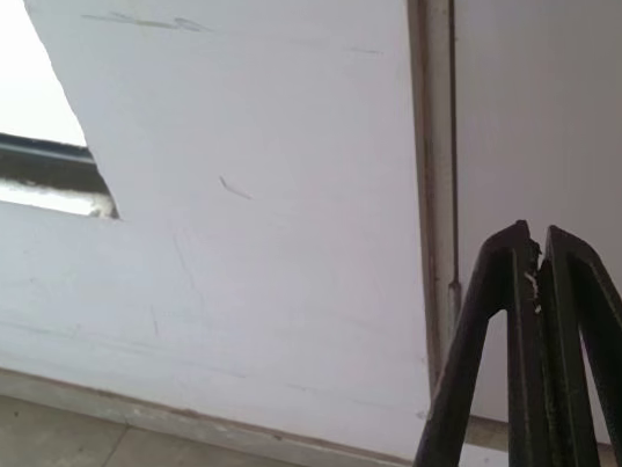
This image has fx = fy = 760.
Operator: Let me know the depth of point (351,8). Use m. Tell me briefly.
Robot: Maybe 0.676 m.
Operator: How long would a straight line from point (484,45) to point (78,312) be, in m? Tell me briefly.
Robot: About 0.798 m, straight-line.
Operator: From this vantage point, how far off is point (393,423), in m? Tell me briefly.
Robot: The depth is 1.126 m.
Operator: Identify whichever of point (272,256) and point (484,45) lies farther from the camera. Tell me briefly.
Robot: The more distant is point (272,256).
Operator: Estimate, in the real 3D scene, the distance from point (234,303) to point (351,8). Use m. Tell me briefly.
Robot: Straight line: 0.496 m.
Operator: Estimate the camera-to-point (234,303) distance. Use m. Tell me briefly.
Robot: Close to 1.055 m.
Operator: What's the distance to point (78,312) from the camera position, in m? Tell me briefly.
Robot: Roughly 1.227 m from the viewpoint.
